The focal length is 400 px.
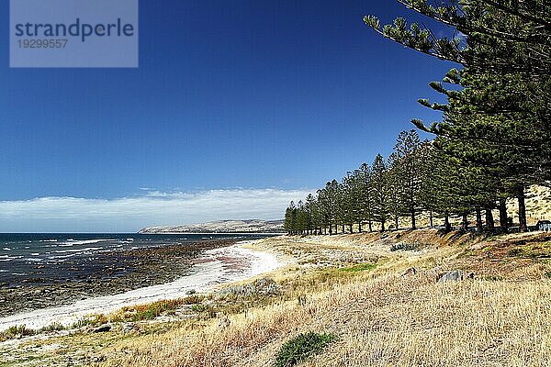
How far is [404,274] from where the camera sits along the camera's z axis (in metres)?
13.8

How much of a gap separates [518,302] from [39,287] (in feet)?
87.8

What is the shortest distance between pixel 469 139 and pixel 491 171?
12.7ft

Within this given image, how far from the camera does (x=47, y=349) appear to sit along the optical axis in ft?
34.7

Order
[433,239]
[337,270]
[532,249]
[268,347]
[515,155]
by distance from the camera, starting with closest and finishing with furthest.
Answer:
[268,347], [515,155], [532,249], [337,270], [433,239]

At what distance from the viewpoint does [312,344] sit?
7.17 metres

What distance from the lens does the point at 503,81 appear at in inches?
536

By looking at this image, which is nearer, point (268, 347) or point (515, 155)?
point (268, 347)

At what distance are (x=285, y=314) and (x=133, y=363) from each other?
12.3 feet

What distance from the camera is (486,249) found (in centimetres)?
1897

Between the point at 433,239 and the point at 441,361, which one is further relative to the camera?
the point at 433,239

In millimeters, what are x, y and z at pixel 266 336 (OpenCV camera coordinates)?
(-191, 3352, 8781)

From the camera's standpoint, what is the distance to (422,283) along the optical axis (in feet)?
37.0

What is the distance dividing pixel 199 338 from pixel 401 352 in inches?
190

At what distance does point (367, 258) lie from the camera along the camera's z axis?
101 feet

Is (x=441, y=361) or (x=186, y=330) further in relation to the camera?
(x=186, y=330)

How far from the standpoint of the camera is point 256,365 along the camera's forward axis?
723cm

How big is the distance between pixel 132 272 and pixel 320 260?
15877mm

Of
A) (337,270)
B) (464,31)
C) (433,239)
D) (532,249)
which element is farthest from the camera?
(433,239)

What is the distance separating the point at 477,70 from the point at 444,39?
154 cm

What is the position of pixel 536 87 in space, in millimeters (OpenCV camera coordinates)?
(7965, -2926, 12211)

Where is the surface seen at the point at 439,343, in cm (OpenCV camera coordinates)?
(257, 251, 628)

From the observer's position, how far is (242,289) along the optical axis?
18047mm
